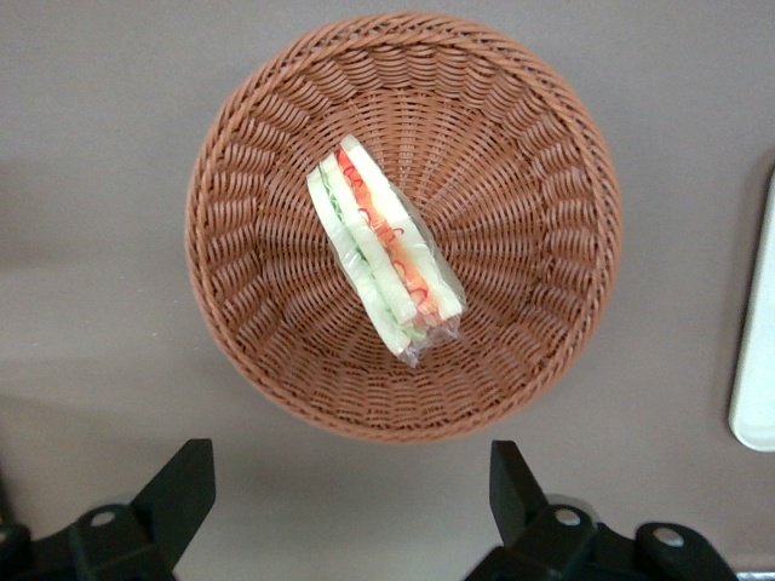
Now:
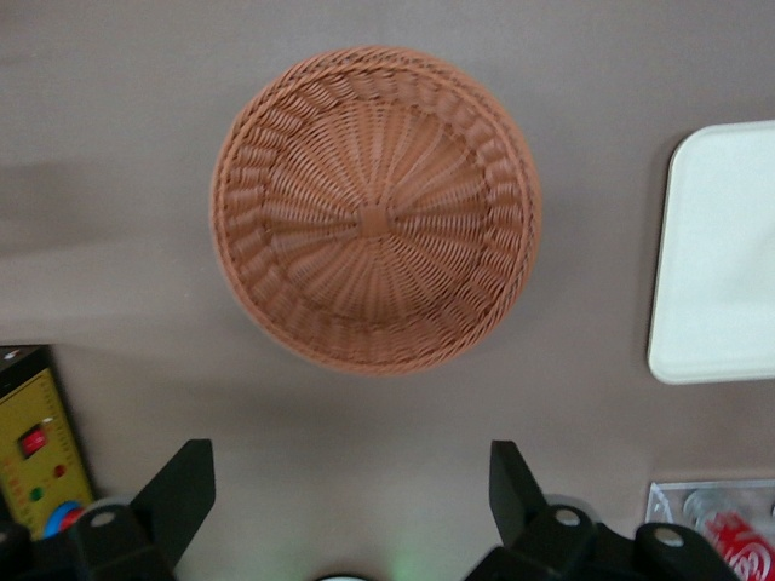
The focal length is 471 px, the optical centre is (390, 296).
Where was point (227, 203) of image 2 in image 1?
[208, 218]
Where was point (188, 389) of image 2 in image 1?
[153, 451]
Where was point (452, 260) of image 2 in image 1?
[495, 296]
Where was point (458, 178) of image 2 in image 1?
[507, 193]
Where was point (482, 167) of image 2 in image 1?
[538, 180]
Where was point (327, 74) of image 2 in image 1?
[348, 49]
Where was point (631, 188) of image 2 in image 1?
[720, 209]
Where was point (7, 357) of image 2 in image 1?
out of view
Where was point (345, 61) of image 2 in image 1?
[373, 31]
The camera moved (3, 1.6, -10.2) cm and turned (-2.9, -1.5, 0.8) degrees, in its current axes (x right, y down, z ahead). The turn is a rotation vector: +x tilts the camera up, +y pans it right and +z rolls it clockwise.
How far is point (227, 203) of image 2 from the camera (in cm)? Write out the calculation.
Same point in image 1: (208, 218)
Lens distortion: small
Without the rotation = (208, 218) rotated by (2.9, 1.5, -0.8) degrees = (219, 197)
Parallax in x = 219 - 227 = -8 px, too small to triangulate
Estimated depth: about 41.6 cm
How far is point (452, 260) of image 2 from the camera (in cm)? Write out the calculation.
Same point in image 1: (495, 296)
Lens distortion: small
Without the rotation = (495, 296) rotated by (2.9, 1.5, -0.8) degrees = (508, 271)
Parallax in x = 508 - 452 = 56 px
Pixels from centre = 508 - 390 = 118 px
Depth = (focal length * move right - pixels from centre * move ahead) / parallax = (471 * 3 - 118 * (-10.2)) / 56 = (1413 - (-1203.6)) / 56 = 2616.6 / 56 = 46.7 cm
